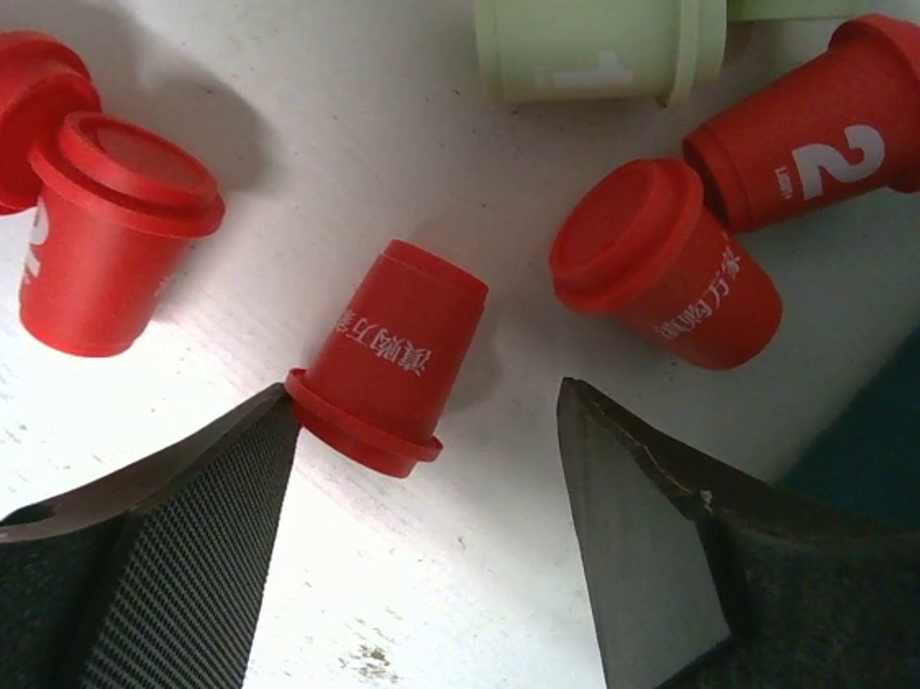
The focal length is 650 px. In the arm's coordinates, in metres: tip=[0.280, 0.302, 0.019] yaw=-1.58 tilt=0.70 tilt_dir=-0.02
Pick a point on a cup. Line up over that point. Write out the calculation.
Cup: at (371, 396)
Going straight down, the gripper lands at: (404, 400)
Offset right in the picture ≈ -0.006 m
Offset up in the picture ≈ 0.008 m
Picture right, in the arm's axes = (cos(yaw), sin(yaw)) = (cos(-1.58), sin(-1.58)) = (-0.009, -1.000)
Picture up, in the arm's axes = (-sin(yaw), cos(yaw)) = (1.000, -0.009)
Move = offset right × picture right + offset up × picture up = -0.006 × (-0.009, -1.000) + 0.008 × (1.000, -0.009) = (0.008, 0.006) m
Goal = tip + move = (0.280, 0.302) + (0.008, 0.006) = (0.288, 0.308) m
Distance to move = √(0.008² + 0.006²) = 0.010 m
Lined up to begin with (within 0.02 m)? 0.010 < 0.02, so yes
